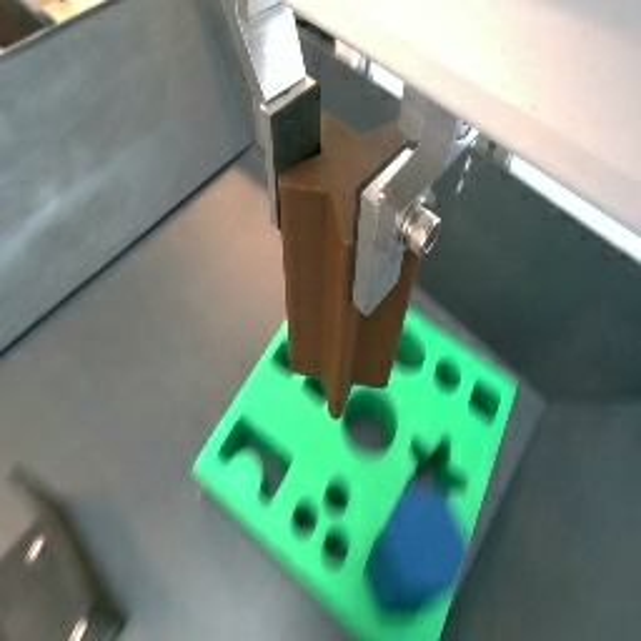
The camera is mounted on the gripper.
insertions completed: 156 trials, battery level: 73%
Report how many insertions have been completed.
156 trials
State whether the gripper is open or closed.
Closed around a brown piece
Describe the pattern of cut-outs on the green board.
Holes of various shapes
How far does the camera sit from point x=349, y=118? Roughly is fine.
49 cm
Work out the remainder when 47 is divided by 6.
The remainder is 5, because 6 times 7 is 42 and 47 minus 42 is 5.
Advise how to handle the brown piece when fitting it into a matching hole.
Keep it upright and align its points before lowering
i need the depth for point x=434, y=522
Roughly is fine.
24 cm
